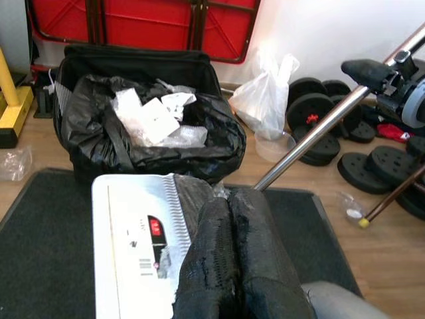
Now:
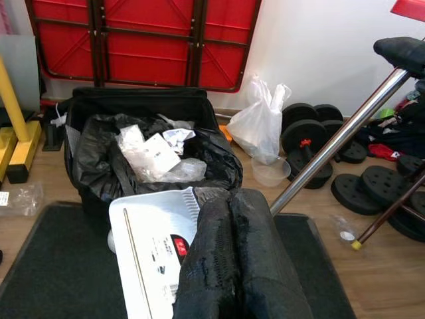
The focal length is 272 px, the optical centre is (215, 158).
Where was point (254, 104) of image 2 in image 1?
[259, 76]
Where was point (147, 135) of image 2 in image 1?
[145, 101]
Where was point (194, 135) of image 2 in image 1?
[195, 99]
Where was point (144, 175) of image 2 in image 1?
[140, 138]
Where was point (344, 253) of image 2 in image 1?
[350, 231]
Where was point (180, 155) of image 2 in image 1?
[180, 121]
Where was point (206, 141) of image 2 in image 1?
[207, 107]
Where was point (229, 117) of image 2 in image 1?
[232, 92]
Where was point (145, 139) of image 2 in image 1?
[142, 104]
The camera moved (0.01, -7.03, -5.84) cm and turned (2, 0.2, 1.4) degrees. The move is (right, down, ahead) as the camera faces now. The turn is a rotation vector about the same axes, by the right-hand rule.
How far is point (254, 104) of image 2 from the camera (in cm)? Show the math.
In image 1: (259, 76)
Lens distortion: small
Corrected for the turn = (259, 76) rotated by (-2, -0.2, -1.4) degrees = (256, 85)
Shift in y = 85 - 104 = -19 px
Pixels from centre = 85 - 158 = -73 px
Depth = (focal length * move down - pixels from centre * move ahead) / shift = (272 * (-7.03) - (-73) * (-5.84)) / (-19) = (-1912.16 - 426.32) / (-19) = -2338.48 / (-19) = 123.1 cm
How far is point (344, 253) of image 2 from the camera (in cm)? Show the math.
In image 1: (350, 231)
Lens distortion: small
Corrected for the turn = (350, 231) rotated by (-2, -0.2, -1.4) degrees = (352, 238)
Shift in y = 238 - 253 = -15 px
Pixels from centre = 238 - 158 = 80 px
Depth = (focal length * move down - pixels from centre * move ahead) / shift = (272 * (-7.03) - 80 * (-5.84)) / (-15) = (-1912.16 - (-467.2)) / (-15) = -1444.96 / (-15) = 96.3 cm
